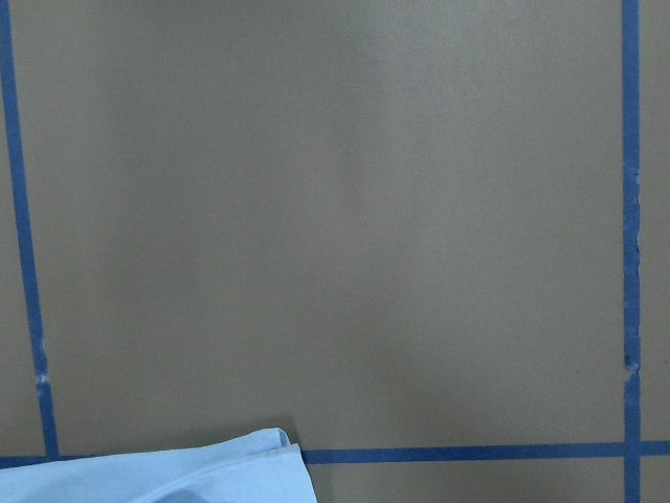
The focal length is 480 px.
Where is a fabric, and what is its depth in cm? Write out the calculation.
Location: (257, 466)
Endpoints: (35, 465), (304, 465)
Apparent span = 304 − 35 = 269 px
Real span ≈ 19.2 cm
Distance = focal length × real span / apparent span = 480 × 19.2 / 269 = 34.3 cm
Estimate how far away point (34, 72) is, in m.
0.32
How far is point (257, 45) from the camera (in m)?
0.31
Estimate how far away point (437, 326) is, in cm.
31.8
